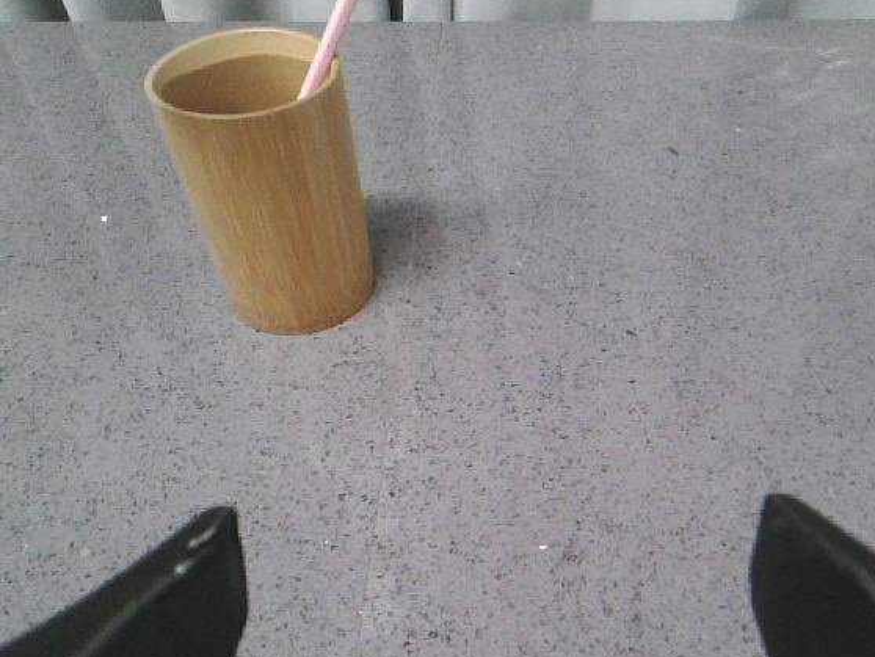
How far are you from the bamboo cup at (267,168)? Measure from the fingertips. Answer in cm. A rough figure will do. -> 26
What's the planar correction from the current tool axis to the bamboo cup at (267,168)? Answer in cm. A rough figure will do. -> left by 10; up by 3
